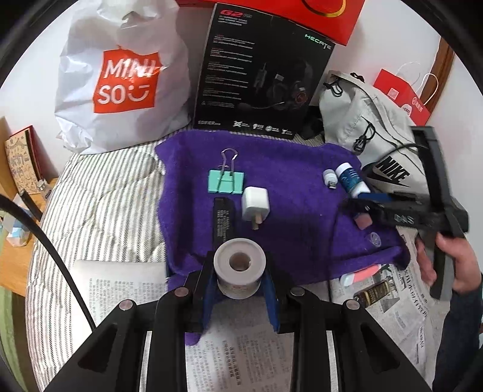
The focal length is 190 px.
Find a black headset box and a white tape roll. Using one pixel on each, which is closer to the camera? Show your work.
Black headset box: at (264, 64), depth ≈ 22.5 cm
White tape roll: at (240, 261), depth ≈ 10.7 cm
Compare the depths: 10.7 < 22.5
Closer to the camera: white tape roll
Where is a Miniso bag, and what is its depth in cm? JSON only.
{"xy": [123, 90], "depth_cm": 15.3}
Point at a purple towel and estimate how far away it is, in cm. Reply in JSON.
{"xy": [297, 233], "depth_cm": 21.6}
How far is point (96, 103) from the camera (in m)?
0.153
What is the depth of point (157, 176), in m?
0.228
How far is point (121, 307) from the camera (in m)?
0.061
